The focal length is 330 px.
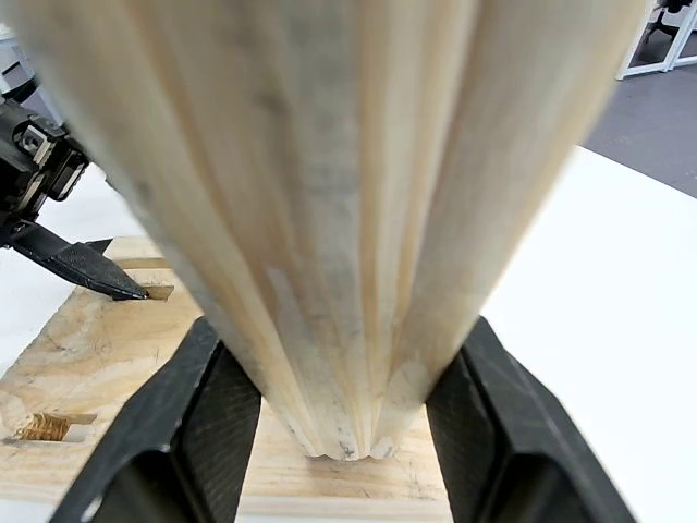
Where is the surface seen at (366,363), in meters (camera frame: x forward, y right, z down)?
(0.062, 0.004, 0.015)

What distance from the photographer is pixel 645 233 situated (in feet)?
0.79

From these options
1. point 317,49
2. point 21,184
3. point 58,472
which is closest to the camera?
point 317,49

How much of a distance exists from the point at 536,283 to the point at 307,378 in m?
0.20

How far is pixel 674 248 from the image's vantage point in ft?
0.75

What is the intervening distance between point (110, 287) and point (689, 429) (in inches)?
12.51

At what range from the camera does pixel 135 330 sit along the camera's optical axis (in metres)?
0.20

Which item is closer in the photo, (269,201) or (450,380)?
(269,201)

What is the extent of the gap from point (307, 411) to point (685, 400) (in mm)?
194

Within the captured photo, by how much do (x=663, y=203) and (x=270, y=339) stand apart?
1.125 feet

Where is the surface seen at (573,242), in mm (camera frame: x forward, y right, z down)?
(242, 166, -29)

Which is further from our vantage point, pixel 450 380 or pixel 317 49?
pixel 450 380

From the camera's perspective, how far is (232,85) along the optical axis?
3.4 cm

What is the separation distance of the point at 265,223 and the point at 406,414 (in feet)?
0.21

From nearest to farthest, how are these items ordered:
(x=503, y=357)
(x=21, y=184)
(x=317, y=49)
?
(x=317, y=49)
(x=503, y=357)
(x=21, y=184)

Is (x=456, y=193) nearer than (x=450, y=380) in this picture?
Yes

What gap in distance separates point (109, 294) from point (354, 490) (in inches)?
7.49

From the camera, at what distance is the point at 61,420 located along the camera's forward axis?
160 mm

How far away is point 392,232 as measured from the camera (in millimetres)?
46

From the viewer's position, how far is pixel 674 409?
15.6 cm

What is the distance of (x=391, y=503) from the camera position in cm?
11.4

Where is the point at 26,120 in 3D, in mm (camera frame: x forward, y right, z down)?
(178, -175, -89)

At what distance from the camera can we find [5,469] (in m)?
0.13
